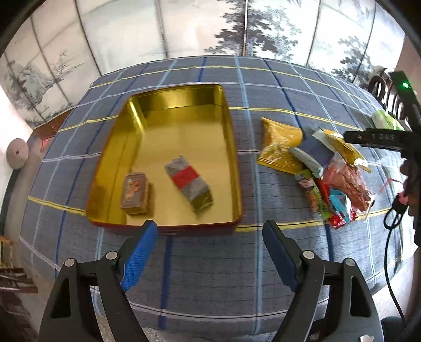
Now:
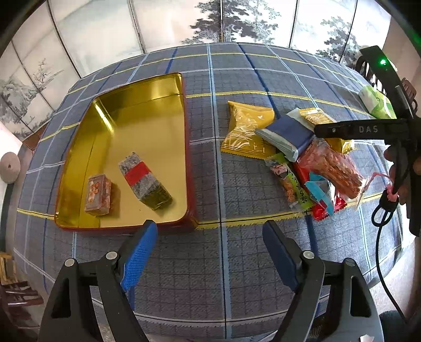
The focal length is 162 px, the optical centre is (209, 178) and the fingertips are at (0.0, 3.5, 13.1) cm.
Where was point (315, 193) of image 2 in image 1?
[336, 205]
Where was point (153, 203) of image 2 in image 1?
[197, 205]
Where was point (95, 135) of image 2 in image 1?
[127, 133]
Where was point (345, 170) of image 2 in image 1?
[358, 187]
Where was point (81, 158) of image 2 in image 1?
[114, 154]
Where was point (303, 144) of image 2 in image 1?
[326, 163]
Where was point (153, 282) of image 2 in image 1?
[191, 280]
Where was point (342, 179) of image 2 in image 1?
[355, 195]
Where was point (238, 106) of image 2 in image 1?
[272, 123]
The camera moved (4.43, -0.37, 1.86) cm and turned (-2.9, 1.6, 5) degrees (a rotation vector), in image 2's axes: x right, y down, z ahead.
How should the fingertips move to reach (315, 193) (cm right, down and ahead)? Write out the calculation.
Same point in image 1: (336, 205)
Lens distortion: too large to triangulate
Depth ~ 13.4 cm
Right of the camera ~ 10.4 cm
Down from the camera ~ 1.5 cm
Offset = (right, down, depth) - fingertips = (10.4, 1.5, 13.4) - (0.0, 3.5, 13.1) = (10.4, -2.0, 0.3) cm
Between the fingers? no
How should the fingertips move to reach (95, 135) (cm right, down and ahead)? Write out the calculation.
Same point in image 1: (127, 133)
Lens distortion: too large to triangulate
Depth ~ 22.9 cm
Right of the camera ~ -20.5 cm
Down from the camera ~ -7.8 cm
Offset = (right, down, depth) - fingertips = (-20.5, -7.8, 22.9) - (0.0, 3.5, 13.1) = (-20.5, -11.3, 9.8) cm
Between the fingers? no
